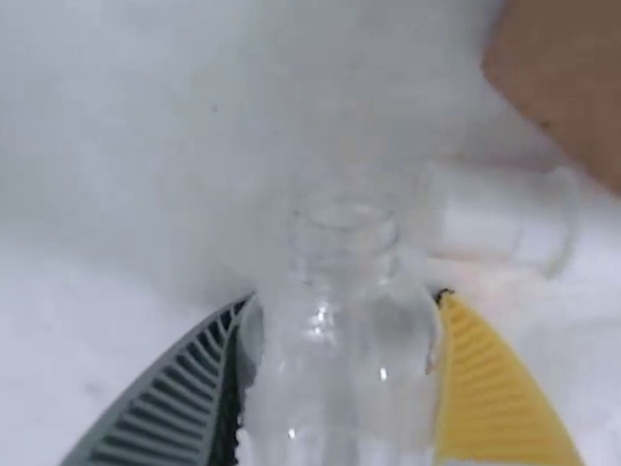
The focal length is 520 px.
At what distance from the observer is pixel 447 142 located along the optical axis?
0.105m

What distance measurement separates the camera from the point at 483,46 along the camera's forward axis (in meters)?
0.095

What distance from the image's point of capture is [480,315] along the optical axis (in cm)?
13.0

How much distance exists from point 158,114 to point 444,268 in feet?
0.244

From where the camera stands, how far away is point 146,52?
0.097 metres

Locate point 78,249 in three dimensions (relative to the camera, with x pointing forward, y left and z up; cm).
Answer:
(12.1, 5.3, -0.4)

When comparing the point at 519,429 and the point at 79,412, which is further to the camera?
the point at 79,412

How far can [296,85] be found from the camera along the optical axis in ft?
0.325

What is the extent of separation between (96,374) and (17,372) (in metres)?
0.021

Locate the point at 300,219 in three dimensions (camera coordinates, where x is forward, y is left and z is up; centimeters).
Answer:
(12.2, 0.2, 0.3)

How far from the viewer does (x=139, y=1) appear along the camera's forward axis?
0.093m

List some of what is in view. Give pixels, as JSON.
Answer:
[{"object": "clear round plastic bottle", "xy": [342, 366]}]

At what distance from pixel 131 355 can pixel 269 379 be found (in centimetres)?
3.8

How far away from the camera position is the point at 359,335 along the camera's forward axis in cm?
13.1

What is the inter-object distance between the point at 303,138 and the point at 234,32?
0.024 metres

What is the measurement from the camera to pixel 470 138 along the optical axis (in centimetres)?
10.4

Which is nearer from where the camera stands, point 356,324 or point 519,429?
point 519,429
